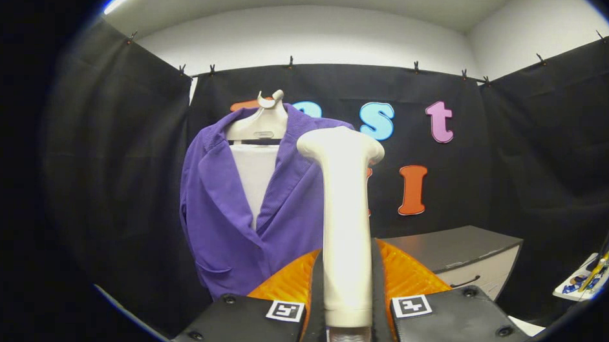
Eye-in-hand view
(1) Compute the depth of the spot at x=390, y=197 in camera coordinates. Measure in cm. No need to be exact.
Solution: 105 centimeters
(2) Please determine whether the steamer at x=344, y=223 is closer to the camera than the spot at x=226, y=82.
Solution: yes
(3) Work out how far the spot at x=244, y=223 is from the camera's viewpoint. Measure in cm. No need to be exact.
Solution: 41 centimeters
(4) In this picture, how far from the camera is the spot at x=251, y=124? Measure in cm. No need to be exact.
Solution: 49 centimeters
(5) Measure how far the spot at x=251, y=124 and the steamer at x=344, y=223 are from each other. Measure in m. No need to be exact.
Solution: 0.44 meters
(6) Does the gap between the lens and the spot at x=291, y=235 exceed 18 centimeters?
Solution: yes
